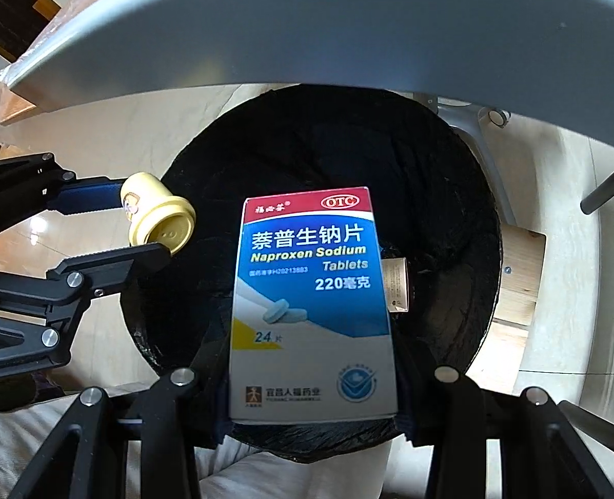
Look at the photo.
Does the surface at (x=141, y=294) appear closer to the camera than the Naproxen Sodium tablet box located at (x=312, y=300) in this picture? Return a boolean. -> false
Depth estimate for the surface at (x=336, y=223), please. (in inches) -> 3.4
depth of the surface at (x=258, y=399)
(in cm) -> 7.0
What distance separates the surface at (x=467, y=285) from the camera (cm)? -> 14.5
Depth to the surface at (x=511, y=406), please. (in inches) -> 2.5
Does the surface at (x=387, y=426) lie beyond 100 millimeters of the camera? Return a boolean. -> true
